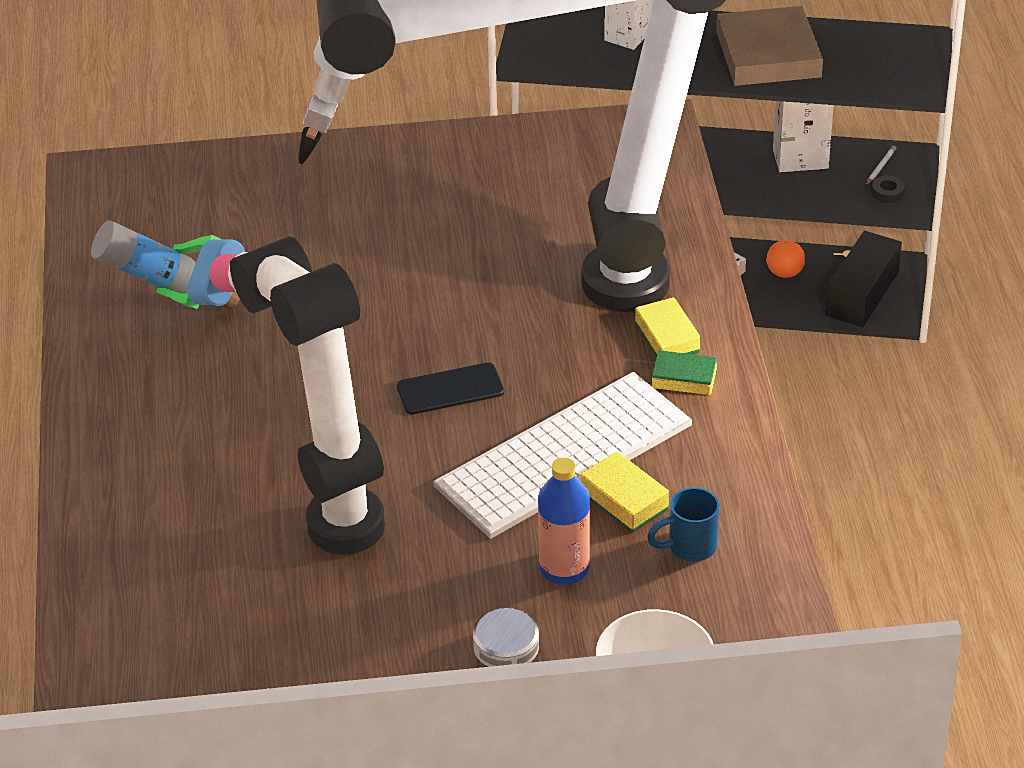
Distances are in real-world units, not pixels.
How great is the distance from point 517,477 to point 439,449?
0.134m

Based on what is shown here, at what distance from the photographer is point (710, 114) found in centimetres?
579.0

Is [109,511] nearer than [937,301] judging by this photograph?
Yes

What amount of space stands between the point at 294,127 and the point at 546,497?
2488mm

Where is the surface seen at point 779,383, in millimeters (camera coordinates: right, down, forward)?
(518, -1, 5148)

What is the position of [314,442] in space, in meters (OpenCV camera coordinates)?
(-0.260, 0.077, 3.501)

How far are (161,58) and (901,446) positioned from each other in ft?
6.547

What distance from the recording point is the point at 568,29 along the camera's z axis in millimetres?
5057

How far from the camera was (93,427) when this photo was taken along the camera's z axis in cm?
377.9

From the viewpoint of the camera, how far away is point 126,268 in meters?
3.844

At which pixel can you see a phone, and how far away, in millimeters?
[450,388], 3813 millimeters

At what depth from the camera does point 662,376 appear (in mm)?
3797

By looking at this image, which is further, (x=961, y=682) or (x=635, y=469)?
(x=961, y=682)

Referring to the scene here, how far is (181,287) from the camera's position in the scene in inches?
152.91

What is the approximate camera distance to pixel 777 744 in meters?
2.912

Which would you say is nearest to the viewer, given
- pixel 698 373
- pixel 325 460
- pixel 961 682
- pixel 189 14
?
pixel 325 460

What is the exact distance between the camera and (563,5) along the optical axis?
141.34 inches

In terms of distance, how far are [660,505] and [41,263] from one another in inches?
87.43

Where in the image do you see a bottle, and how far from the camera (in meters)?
(564,525), 3.461 meters
